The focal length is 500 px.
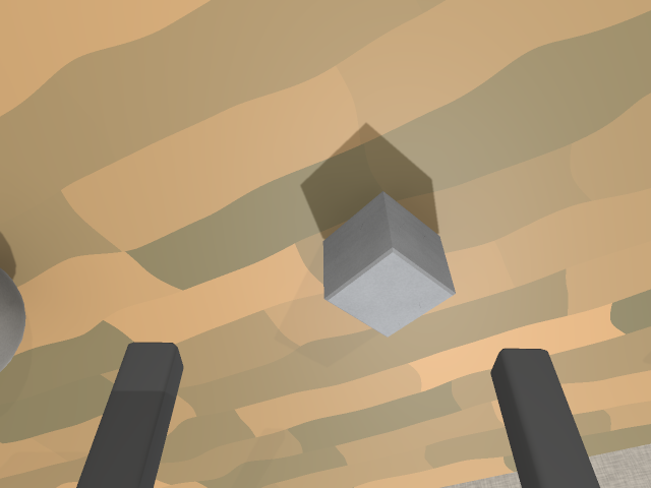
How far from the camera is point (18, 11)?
14.2cm

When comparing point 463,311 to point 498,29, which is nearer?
point 498,29

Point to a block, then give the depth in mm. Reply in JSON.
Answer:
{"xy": [386, 266], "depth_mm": 165}

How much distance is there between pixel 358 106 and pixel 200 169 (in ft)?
0.20

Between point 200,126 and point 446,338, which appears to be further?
point 446,338

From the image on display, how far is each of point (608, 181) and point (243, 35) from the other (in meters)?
0.14

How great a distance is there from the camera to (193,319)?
23.1cm

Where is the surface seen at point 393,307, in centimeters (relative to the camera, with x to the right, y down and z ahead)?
(2.4, 2.3, 17.8)

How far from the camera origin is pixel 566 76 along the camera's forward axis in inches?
6.16

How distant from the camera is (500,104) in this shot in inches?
6.39

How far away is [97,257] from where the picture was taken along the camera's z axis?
0.672 ft

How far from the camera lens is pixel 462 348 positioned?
24.8 centimetres

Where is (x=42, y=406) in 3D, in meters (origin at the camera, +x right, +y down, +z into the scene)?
(-0.157, 0.090, 0.279)

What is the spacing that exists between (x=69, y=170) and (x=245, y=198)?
0.203ft

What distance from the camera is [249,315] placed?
0.23m

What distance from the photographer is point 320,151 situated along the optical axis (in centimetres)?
17.3

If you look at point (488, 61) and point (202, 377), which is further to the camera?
point (202, 377)

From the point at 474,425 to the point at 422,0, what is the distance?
9.61 inches
